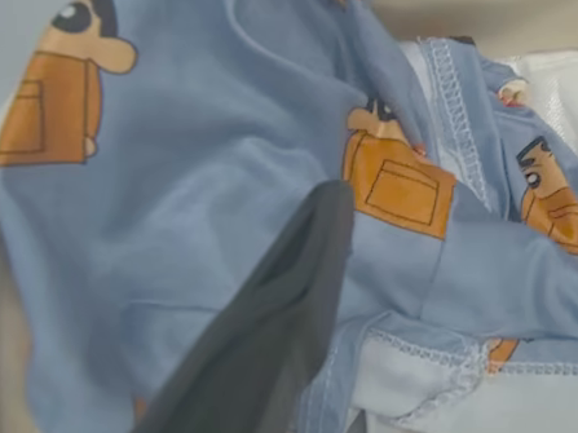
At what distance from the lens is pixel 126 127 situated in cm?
16.6

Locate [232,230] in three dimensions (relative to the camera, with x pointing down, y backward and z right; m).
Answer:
(0.004, -0.187, -0.014)

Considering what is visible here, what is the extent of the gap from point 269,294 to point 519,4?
7.25 inches

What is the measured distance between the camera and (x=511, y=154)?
218mm

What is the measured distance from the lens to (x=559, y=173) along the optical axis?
0.218 meters

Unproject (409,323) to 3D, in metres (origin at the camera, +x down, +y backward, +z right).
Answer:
(0.032, -0.193, 0.034)

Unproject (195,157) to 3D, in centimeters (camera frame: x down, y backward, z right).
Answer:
(-1.6, -17.9, -2.3)

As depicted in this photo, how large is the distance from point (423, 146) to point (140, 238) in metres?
0.085

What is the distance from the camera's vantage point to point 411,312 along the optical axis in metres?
0.193

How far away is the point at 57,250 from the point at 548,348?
131 millimetres

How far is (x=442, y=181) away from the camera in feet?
0.646

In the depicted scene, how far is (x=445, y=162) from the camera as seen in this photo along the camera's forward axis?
0.688 ft

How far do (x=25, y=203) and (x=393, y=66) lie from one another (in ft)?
0.320

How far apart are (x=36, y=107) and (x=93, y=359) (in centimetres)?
5.6

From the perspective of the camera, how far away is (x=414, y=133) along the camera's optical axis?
0.202 m

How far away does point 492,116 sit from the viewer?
8.61 inches

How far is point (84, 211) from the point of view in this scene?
6.56 inches
